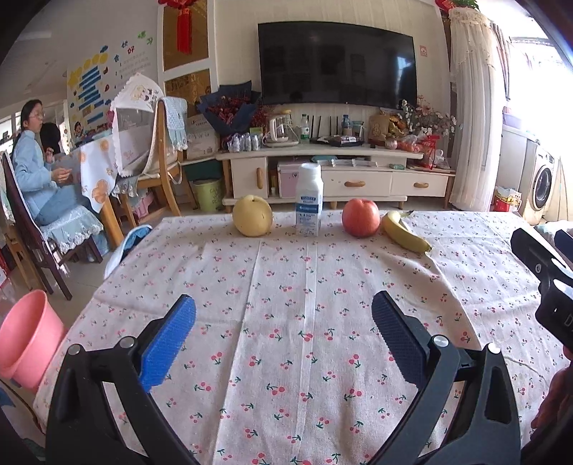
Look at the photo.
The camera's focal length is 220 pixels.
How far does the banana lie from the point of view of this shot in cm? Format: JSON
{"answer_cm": 36.4}

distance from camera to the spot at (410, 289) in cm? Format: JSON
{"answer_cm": 28.3}

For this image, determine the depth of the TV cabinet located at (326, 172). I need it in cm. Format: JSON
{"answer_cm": 137.5}

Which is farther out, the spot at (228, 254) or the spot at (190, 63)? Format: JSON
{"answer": "spot at (190, 63)"}

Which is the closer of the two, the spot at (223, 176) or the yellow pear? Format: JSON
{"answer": "yellow pear"}

